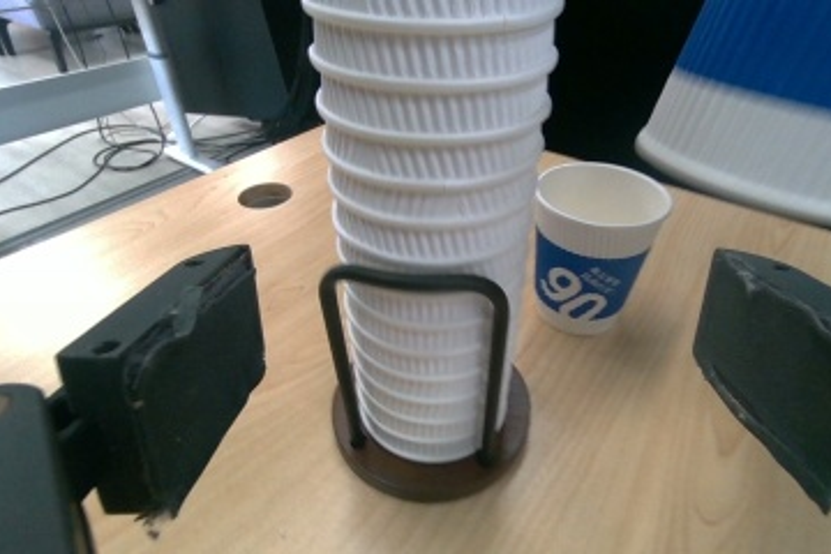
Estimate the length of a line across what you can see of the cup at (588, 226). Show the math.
Physical span ≈ 10.9 cm
Edge pixels: (544, 318), (618, 167)
Apparent span = √((618 − 544)² + (318 − 167)²) = 168 px
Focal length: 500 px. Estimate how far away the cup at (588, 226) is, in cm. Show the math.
Depth = focal length × physical span ÷ apparent span = 500 × 10.9 ÷ 168 = 32.4 cm
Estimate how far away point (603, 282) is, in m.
0.30
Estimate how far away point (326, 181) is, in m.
0.50
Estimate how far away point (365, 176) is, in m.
0.15
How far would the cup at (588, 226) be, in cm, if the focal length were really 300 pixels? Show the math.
Depth = focal length × physical span ÷ apparent span = 300 × 10.9 ÷ 168 = 19.5 cm
